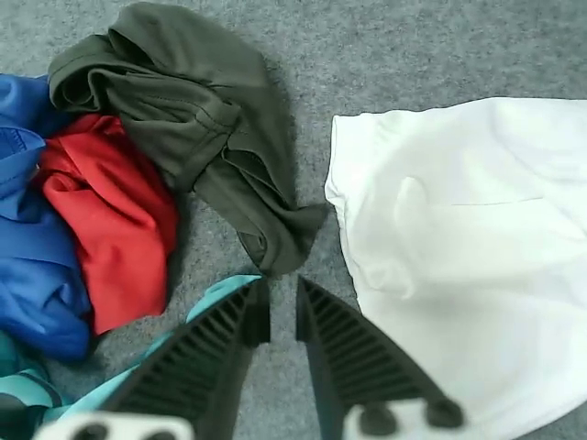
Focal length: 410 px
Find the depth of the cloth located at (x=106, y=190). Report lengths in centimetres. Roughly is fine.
about 25 cm
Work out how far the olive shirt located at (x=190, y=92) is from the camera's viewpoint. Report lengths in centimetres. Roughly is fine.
about 24 cm
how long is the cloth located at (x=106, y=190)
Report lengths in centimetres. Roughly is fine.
about 15 cm
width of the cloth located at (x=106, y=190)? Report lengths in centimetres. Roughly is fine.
about 7 cm
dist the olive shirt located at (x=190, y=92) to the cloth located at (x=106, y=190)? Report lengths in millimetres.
about 76 mm
